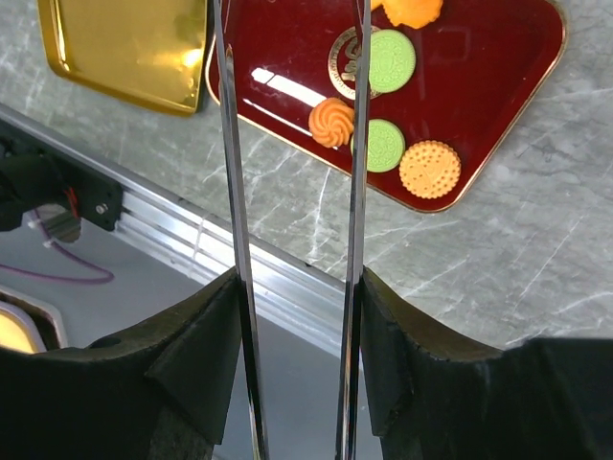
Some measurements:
Q1. I'm checking: the shiny gold square tray at pixel (x=125, y=49) further than 32in from the camera?
A. Yes
B. No
A1. B. No

Q2. How do the surface at (x=552, y=40) and the surface at (x=70, y=89) compare, which is closer to the camera?
A. the surface at (x=70, y=89)
B. the surface at (x=552, y=40)
A2. B. the surface at (x=552, y=40)

Q3. How much distance separates the camera from the surface at (x=313, y=371)?
A. 18in
B. 36in
A3. A. 18in

Q4. Give the depth of the surface at (x=309, y=185) relative to the camera.
A. 2in
B. 3in
C. 7in
D. 14in
A4. D. 14in

Q5. please estimate depth for the surface at (x=277, y=274)
A. 28in
B. 10in
C. 17in
D. 46in
A5. C. 17in

Q6. Next: the surface at (x=405, y=52) or the surface at (x=215, y=72), which is closer to the camera?
A. the surface at (x=405, y=52)
B. the surface at (x=215, y=72)
A6. A. the surface at (x=405, y=52)

Q7. How far apart are the surface at (x=277, y=274) and the shiny gold square tray at pixel (x=125, y=49) in real space, point to point?
A. 11in
B. 6in
C. 3in
A7. A. 11in

